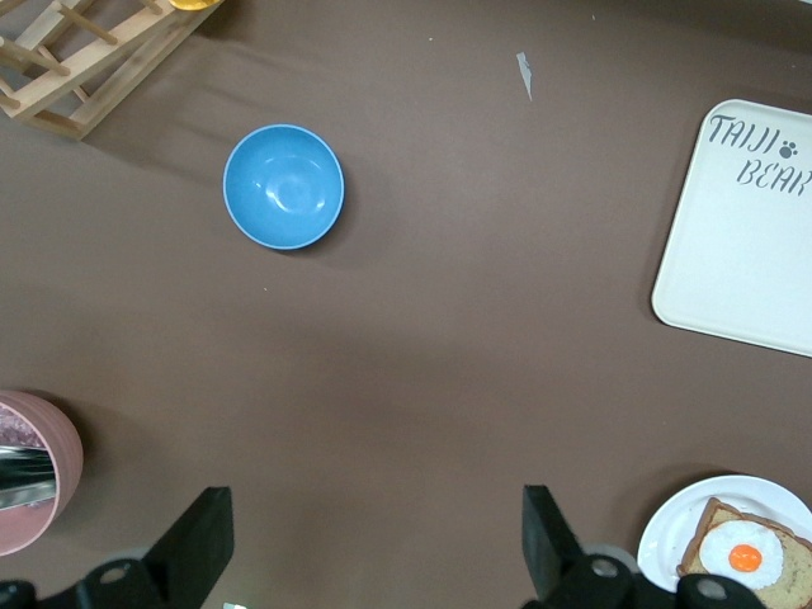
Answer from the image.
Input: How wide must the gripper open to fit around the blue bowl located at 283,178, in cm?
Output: 13 centimetres
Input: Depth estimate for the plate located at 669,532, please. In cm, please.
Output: 62 centimetres
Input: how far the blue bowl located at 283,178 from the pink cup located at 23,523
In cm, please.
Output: 52 centimetres
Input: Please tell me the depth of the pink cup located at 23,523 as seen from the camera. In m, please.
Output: 0.59 metres
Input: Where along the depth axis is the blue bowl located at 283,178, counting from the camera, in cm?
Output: 57 centimetres
